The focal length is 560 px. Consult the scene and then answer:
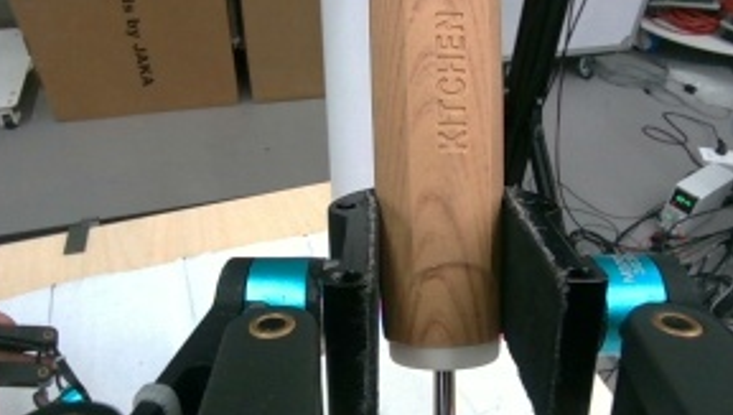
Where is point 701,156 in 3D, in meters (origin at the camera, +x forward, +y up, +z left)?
(1.903, 0.179, -1.175)

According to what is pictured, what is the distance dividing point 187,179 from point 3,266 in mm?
1141

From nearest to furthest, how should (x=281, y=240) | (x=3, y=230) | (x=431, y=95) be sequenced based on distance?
(x=431, y=95) < (x=281, y=240) < (x=3, y=230)

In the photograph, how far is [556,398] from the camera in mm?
78

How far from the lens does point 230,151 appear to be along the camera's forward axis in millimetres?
1818

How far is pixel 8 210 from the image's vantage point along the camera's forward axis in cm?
157.7

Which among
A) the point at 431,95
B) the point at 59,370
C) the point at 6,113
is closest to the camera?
the point at 431,95

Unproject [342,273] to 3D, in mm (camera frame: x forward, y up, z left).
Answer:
(79, -9, 3)

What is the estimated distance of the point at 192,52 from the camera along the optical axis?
186.7cm

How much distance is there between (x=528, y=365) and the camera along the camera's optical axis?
0.283ft

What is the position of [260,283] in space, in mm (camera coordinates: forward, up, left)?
(83, -11, 16)

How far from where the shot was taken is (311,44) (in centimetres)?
194.3

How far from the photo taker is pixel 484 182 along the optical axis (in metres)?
0.098

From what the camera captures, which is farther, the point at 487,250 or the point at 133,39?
the point at 133,39

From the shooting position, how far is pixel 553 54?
4.379ft

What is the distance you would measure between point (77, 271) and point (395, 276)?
566 millimetres

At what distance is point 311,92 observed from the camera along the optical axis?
2.065m

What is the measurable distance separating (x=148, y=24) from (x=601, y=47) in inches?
72.34

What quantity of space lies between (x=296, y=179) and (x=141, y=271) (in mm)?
1167

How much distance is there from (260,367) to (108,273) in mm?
549

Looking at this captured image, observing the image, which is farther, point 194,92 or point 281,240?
point 194,92

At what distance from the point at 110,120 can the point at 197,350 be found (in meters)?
2.076

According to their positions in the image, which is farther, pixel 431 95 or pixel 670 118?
pixel 670 118
